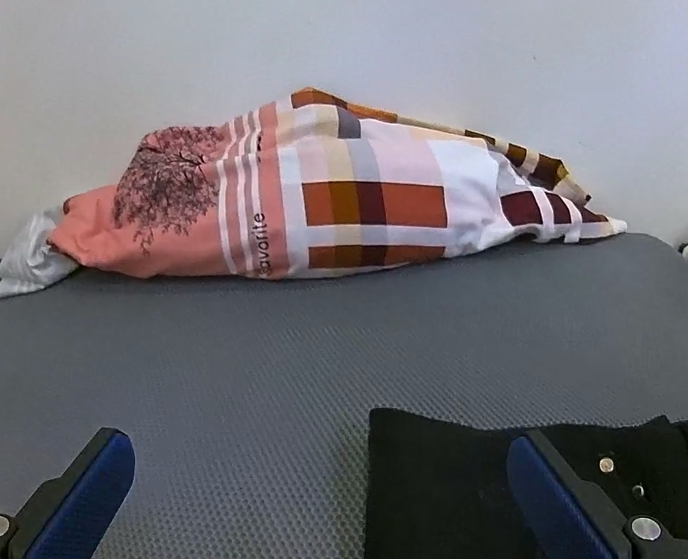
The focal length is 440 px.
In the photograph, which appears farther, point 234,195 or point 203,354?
point 234,195

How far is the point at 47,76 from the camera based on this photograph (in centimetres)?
52.9

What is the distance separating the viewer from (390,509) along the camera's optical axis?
0.25 meters

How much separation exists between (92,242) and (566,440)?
0.58 meters

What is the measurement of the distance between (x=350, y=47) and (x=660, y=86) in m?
0.59

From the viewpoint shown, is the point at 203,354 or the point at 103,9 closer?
the point at 203,354

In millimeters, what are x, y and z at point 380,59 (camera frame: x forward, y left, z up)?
(590, -57, 322)

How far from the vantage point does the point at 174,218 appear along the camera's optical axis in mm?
507

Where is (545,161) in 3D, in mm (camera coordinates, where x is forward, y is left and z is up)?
(667, -336, 199)

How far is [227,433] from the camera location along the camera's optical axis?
33.2 centimetres

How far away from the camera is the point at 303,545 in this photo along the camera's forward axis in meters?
0.25

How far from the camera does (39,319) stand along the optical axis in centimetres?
47.6

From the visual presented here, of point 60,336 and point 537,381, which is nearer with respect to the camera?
point 537,381

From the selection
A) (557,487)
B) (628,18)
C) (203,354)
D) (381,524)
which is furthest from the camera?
(628,18)

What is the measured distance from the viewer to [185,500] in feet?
0.90

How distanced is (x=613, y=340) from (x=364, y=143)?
373 millimetres

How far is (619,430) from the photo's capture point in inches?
9.79

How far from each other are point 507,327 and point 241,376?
10.86 inches

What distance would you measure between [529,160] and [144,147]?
1.967 feet

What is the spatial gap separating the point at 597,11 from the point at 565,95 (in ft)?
0.57

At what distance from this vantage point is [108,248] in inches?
20.33

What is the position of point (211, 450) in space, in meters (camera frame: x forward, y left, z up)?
(0.316, 0.103, -0.134)

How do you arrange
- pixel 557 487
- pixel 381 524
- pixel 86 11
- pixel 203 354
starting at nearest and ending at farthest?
pixel 557 487 < pixel 381 524 < pixel 203 354 < pixel 86 11
